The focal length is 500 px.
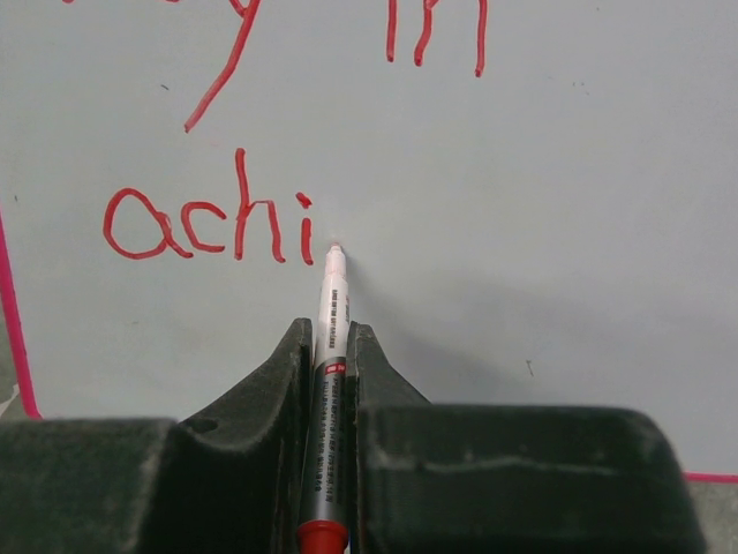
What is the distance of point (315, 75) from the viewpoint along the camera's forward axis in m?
0.17

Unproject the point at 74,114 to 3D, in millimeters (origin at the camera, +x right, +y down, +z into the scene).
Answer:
(-102, -56, 170)

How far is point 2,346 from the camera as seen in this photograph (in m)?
0.27

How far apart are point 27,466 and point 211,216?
6.58 inches

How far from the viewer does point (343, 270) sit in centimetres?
18.2

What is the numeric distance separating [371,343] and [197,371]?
0.407ft

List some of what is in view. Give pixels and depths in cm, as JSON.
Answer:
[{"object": "whiteboard", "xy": [574, 208], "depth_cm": 20.3}]

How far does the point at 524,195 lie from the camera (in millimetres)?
198

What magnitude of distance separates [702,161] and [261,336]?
19.4 cm

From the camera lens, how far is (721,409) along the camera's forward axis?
26.6 cm

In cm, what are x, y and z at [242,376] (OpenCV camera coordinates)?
(-5.7, 4.5, 22.6)

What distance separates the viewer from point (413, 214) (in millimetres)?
198

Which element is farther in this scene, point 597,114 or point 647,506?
point 597,114

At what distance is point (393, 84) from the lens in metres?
0.17

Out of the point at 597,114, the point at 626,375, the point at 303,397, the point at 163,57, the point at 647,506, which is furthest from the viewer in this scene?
the point at 626,375

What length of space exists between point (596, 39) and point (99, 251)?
19.9 centimetres

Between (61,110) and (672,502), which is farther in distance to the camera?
(61,110)

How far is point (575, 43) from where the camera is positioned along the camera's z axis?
0.17 metres
